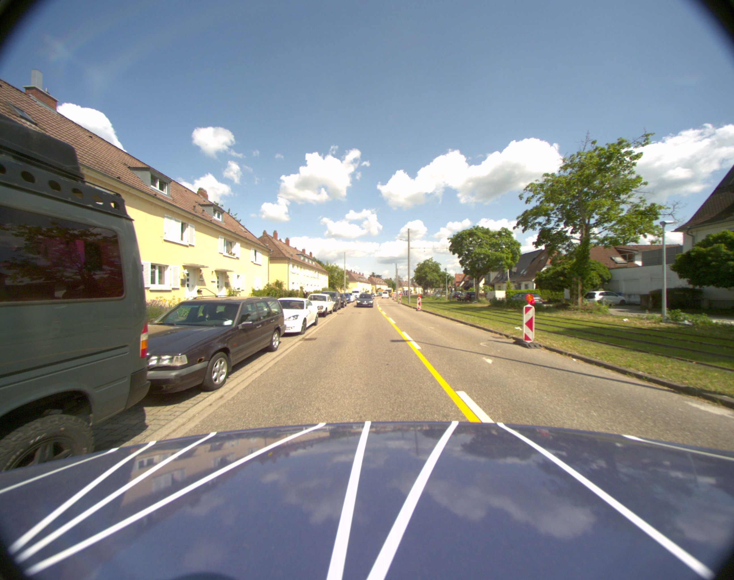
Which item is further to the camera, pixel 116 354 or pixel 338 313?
pixel 338 313

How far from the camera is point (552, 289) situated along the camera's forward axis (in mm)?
31096

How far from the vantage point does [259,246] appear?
1058 inches

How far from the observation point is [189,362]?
143 inches

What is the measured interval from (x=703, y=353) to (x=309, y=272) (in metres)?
45.5

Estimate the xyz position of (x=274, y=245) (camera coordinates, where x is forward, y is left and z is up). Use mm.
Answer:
(38997, 14237, 7228)

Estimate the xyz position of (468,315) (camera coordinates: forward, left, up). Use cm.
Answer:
(2217, -861, -199)

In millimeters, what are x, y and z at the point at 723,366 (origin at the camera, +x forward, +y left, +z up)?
(6812, -9399, -1937)

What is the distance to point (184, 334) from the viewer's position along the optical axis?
15.1 feet

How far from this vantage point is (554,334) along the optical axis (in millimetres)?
12181

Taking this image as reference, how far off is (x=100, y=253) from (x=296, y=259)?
40497 mm

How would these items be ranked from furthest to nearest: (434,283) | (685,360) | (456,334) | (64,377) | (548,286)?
1. (434,283)
2. (548,286)
3. (456,334)
4. (685,360)
5. (64,377)

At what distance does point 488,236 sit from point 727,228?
18970 mm

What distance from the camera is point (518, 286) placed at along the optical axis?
164 ft

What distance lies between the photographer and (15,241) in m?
1.72

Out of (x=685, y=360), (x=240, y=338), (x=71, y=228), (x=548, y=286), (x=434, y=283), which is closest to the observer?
(x=71, y=228)

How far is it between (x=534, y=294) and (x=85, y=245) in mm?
49206

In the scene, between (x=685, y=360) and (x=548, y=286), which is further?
(x=548, y=286)

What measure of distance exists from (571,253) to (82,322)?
27388 mm

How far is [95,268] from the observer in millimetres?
2215

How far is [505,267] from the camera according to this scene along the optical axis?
30678mm

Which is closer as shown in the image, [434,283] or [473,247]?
[473,247]

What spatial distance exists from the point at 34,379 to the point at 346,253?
192 feet
